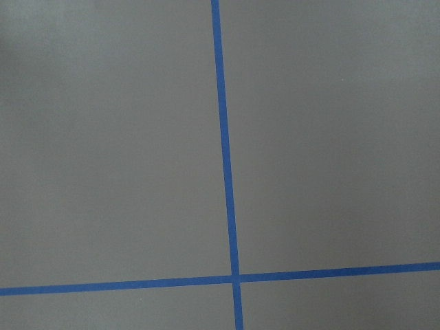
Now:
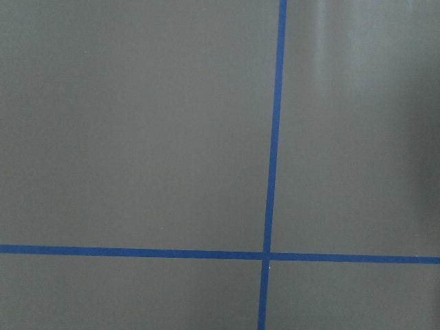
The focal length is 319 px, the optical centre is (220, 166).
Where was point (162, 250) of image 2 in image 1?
out of view
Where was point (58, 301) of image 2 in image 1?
[355, 318]
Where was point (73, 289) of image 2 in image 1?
[367, 306]
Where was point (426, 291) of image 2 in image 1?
out of view
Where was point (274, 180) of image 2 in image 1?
out of view
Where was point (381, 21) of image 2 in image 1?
out of view
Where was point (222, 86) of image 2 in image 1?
out of view
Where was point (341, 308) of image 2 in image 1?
out of view
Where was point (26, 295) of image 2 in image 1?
[325, 315]
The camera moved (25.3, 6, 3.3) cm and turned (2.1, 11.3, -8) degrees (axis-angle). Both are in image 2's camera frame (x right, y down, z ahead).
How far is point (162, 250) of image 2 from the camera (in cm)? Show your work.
Same point in image 1: out of view, so can't triangulate
Depth ≈ 40.1 cm
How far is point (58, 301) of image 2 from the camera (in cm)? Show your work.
Same point in image 1: (355, 318)
Lens distortion: small
Corrected for the turn = (355, 318) rotated by (-2.1, -11.3, 8) degrees = (266, 336)
Parallax in x = 266 − 58 = 208 px
Pixels from centre = 266 − 220 = 46 px
Depth = (focal length × move right − pixels from centre × move ahead) / parallax = (319 × 25.3 − 46 × 3.3) / 208 = (8070.7 − 151.8) / 208 = 7918.9 / 208 = 38.1 cm
